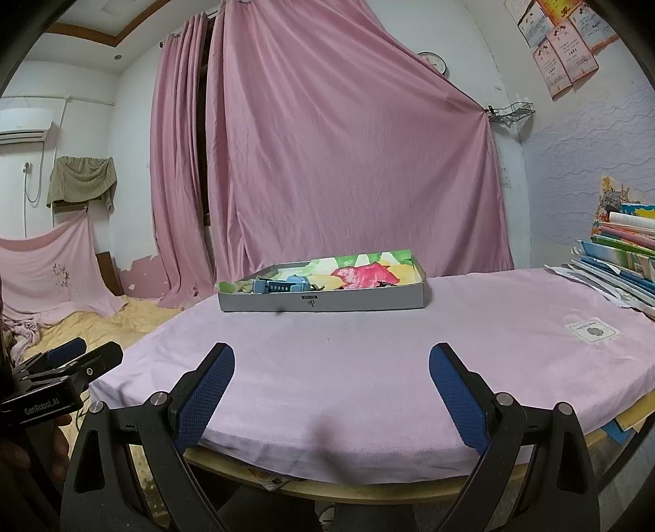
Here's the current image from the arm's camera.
Where in the image can you see the tray? column 324, row 301
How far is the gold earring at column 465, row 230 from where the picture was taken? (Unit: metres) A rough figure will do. not in view
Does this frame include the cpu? no
